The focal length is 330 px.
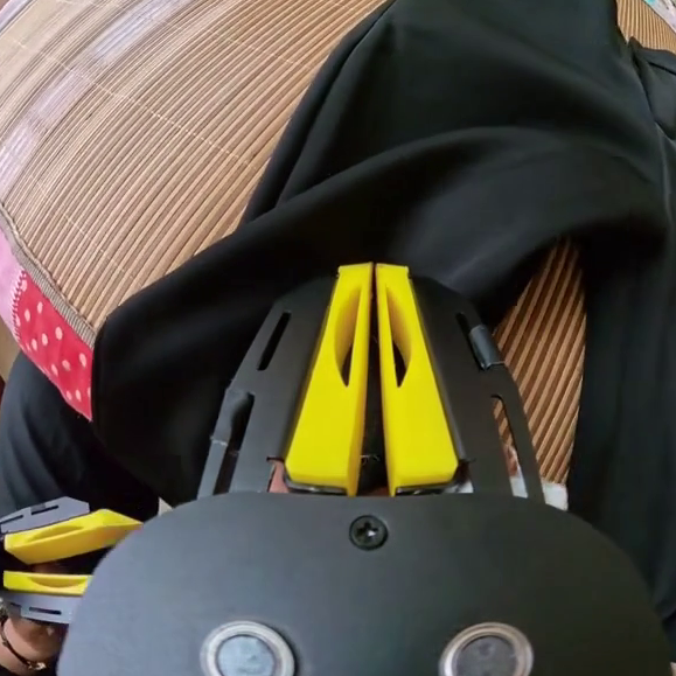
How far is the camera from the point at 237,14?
0.186 meters

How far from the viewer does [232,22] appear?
18.5cm

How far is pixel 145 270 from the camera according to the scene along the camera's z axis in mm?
171

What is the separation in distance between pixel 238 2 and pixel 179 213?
22.5 centimetres

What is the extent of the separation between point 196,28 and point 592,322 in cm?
38.9

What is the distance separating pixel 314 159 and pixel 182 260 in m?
0.093

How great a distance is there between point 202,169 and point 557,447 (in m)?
0.277

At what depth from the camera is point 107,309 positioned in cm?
16.9

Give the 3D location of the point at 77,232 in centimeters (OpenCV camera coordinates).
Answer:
(-17.7, -6.1, 17.3)

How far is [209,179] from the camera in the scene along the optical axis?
0.575 feet

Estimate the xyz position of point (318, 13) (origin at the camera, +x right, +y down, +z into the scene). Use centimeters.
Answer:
(-2.4, -26.6, 18.5)

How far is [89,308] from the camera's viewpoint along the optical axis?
171mm

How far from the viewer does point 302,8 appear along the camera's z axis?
7.31 inches

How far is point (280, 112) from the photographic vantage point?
0.178 metres

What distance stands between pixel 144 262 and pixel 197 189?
0.054 metres

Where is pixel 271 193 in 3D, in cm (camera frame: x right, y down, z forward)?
(-3.7, -7.7, 16.3)

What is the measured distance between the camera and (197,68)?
0.182m

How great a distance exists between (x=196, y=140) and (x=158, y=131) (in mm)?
36
